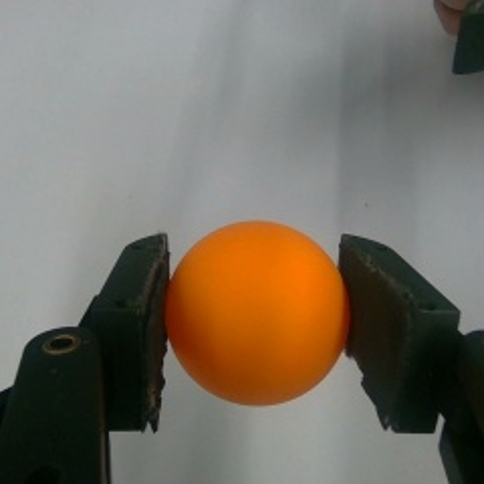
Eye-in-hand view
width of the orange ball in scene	0.033 m
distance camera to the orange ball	0.072 m
